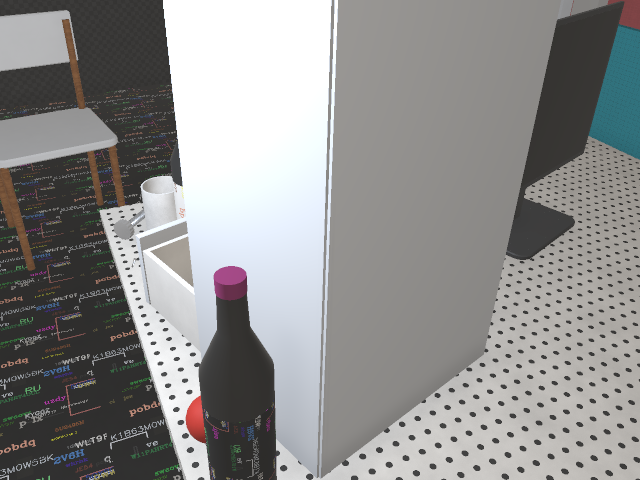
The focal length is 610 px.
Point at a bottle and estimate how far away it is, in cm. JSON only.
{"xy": [237, 389], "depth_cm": 58.3}
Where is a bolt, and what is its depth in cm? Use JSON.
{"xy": [128, 227], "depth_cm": 114.7}
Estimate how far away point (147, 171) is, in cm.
311.6
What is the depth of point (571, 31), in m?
1.068
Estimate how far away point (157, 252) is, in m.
0.942
